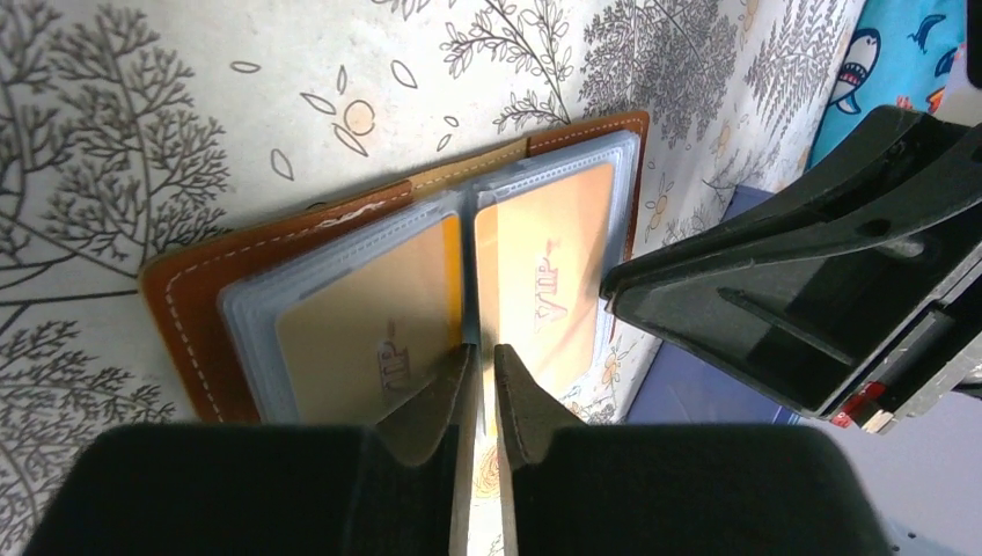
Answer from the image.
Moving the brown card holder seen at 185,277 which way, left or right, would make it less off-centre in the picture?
right
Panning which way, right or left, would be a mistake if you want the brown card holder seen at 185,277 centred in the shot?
right
